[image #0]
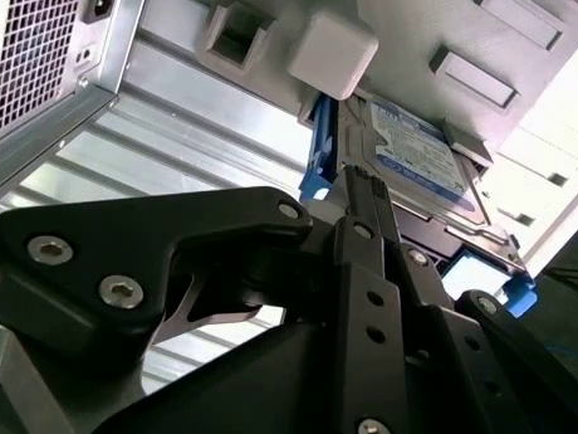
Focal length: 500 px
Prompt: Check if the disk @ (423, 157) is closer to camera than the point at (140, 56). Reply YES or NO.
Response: YES

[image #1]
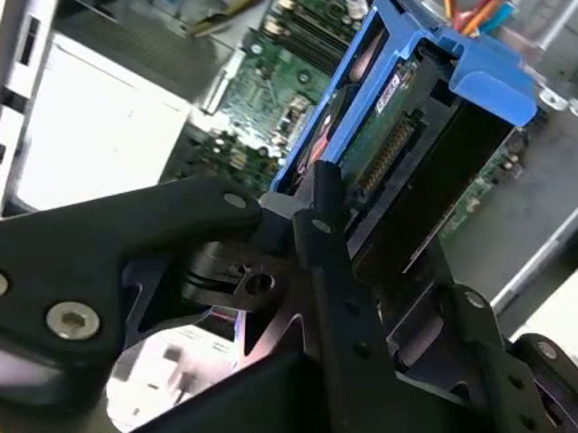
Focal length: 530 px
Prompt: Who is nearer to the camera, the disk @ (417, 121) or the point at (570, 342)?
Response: Should be the disk @ (417, 121).

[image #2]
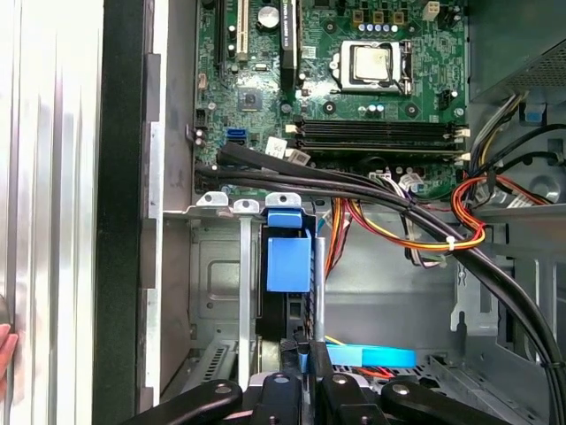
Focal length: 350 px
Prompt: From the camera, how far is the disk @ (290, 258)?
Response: About 170 mm from the camera.

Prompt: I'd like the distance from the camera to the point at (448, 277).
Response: 330 mm from the camera.

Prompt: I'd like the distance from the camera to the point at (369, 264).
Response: The camera is 330 mm from the point at (369, 264).

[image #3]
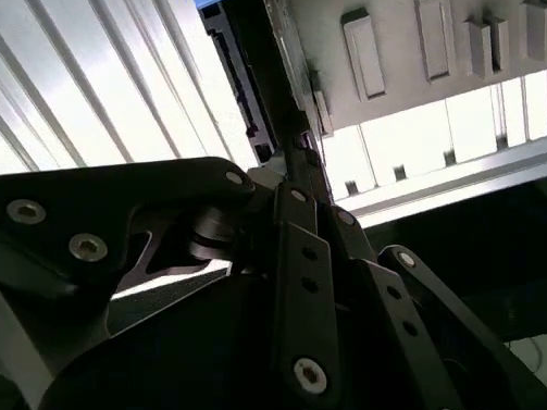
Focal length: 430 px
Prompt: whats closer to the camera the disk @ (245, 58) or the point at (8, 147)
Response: Should be the disk @ (245, 58).

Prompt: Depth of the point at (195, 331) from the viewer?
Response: The point at (195, 331) sits about 73 mm away.

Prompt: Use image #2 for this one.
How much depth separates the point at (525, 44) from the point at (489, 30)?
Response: Around 43 mm deeper.

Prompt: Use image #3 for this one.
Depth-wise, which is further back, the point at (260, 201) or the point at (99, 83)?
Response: My answer is the point at (99, 83).

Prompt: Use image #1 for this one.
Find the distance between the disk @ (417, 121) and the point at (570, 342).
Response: approx 550 mm

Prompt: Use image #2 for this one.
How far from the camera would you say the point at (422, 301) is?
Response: Maybe 329 mm.

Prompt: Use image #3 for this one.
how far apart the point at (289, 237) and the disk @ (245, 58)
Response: That's roughly 78 mm.

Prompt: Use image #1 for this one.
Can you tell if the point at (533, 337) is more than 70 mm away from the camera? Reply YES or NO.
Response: YES

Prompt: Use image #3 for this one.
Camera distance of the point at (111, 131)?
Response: Roughly 329 mm from the viewpoint.

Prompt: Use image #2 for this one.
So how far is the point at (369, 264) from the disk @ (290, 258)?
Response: ~179 mm

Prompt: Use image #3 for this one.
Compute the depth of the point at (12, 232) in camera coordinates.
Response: Its depth is about 70 mm.

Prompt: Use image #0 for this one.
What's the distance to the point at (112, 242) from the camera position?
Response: The depth is 84 mm.

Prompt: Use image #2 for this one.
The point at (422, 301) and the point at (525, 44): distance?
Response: I'd say 225 mm.

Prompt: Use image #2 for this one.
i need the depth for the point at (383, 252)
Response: It's about 331 mm away.

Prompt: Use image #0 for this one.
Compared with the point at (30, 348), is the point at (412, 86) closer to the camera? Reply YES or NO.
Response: NO

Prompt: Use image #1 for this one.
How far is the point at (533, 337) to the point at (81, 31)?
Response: It comes to 294 mm.

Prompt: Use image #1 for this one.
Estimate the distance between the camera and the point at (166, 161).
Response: It's 328 mm away.

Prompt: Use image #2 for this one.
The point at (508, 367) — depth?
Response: The point at (508, 367) sits about 259 mm away.

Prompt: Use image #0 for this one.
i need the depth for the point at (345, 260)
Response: About 104 mm.

